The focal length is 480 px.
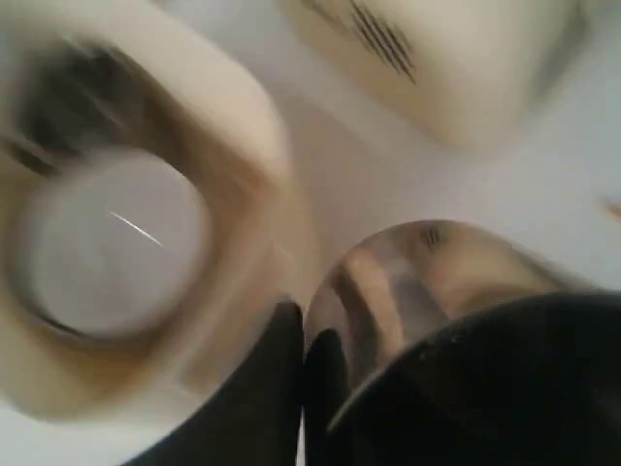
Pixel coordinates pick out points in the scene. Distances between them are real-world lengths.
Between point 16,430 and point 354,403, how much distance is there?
36.5cm

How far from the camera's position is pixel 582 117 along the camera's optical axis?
0.340 metres

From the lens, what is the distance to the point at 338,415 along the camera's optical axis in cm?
7.3

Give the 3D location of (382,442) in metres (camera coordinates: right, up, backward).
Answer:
(0.010, -0.031, -0.064)

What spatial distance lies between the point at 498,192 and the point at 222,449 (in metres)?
0.309

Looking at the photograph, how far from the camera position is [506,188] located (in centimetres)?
33.2

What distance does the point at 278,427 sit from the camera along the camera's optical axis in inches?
2.68

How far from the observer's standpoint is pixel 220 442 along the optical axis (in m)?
0.064

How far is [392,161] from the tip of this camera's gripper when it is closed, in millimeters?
250

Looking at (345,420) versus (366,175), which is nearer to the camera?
(345,420)

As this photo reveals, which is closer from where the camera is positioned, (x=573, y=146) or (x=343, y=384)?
(x=343, y=384)

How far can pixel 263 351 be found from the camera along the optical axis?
3.61 inches

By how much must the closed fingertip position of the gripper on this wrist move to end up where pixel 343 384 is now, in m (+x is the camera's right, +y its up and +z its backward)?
(0.004, 0.003, 0.039)

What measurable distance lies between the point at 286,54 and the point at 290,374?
0.347m

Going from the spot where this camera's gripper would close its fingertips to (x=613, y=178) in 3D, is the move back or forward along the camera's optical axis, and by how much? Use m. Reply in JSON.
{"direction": "forward", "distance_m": 0.209}

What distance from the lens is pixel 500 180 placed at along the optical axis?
13.15 inches

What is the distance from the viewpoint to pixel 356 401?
0.075 m

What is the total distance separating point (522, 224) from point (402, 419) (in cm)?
28.6

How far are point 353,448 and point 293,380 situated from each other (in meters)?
0.024

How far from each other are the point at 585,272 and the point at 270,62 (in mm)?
277

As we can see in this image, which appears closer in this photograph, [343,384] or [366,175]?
[343,384]

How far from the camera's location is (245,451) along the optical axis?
6.1 cm

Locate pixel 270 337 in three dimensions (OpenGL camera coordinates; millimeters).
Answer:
(-8, -26, -97)

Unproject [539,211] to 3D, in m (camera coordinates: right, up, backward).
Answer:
(0.156, 0.000, -0.326)
